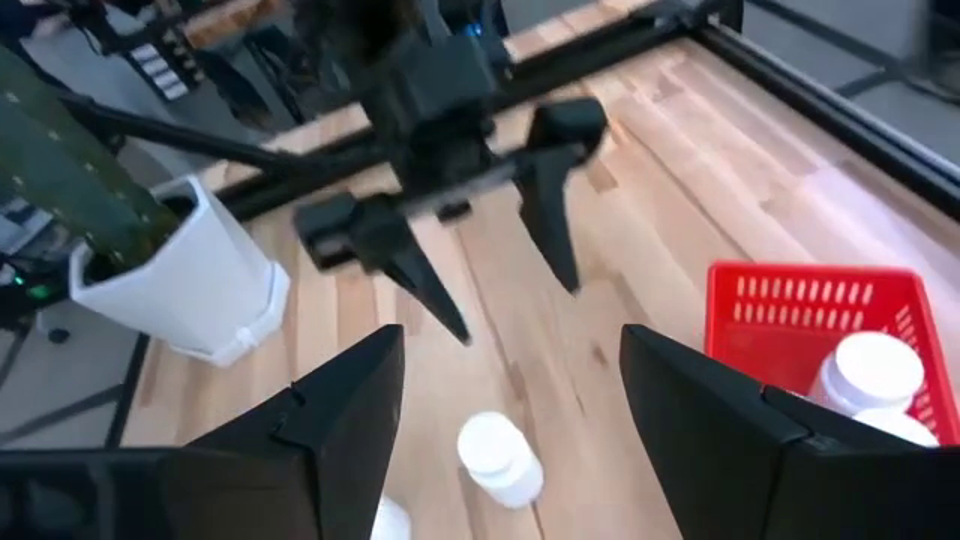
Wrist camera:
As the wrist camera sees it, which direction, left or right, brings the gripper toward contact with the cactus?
left
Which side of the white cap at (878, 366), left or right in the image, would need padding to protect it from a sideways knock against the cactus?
left
